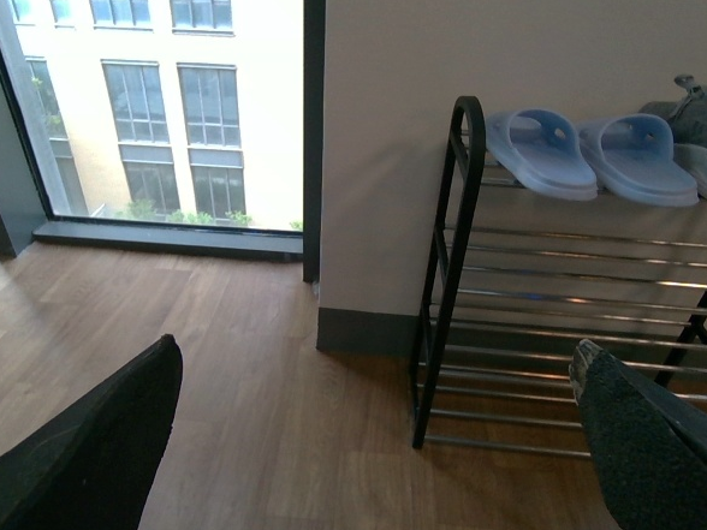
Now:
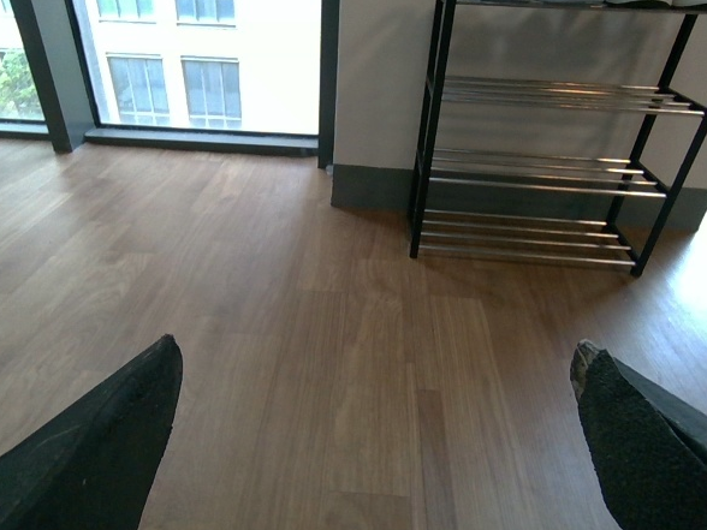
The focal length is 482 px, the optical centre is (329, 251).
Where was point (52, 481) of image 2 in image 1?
on the gripper
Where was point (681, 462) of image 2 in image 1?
on the gripper
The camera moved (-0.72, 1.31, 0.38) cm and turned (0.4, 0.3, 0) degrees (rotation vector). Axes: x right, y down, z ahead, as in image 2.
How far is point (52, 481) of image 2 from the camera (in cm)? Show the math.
In image 1: it moves with the camera, so can't triangulate
Depth by eye: about 6.1 cm
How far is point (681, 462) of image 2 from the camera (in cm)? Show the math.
In image 1: it moves with the camera, so can't triangulate
Depth by eye: about 7.0 cm
